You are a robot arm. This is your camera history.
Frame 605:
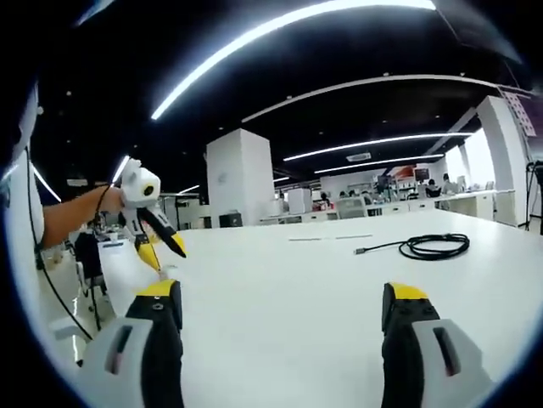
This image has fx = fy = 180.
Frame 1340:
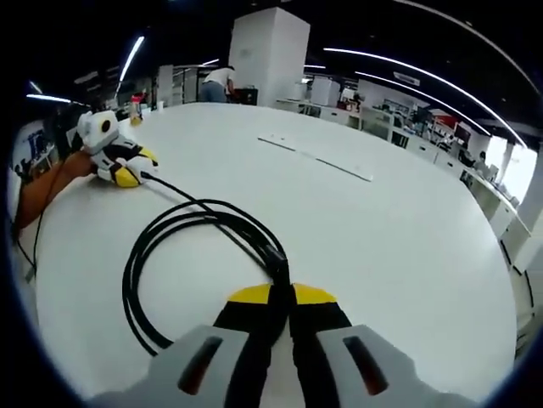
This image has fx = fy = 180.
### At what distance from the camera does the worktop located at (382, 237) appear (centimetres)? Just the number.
19.9

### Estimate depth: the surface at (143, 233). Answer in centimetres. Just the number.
15.3

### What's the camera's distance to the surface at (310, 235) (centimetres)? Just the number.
19.3

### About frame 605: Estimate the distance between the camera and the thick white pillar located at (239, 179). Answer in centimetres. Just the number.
349.6

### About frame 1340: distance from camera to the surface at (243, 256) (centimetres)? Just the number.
16.0

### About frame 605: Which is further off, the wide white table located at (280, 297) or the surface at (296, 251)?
surface at (296, 251)

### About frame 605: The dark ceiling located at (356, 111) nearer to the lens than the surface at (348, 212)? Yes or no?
no

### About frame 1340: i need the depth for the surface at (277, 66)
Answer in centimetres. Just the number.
246.3

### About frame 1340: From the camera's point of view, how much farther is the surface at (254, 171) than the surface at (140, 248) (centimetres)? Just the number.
16.0

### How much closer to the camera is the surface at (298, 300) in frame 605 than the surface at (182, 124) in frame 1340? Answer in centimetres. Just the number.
39.2

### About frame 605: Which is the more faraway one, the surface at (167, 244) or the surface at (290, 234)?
surface at (290, 234)

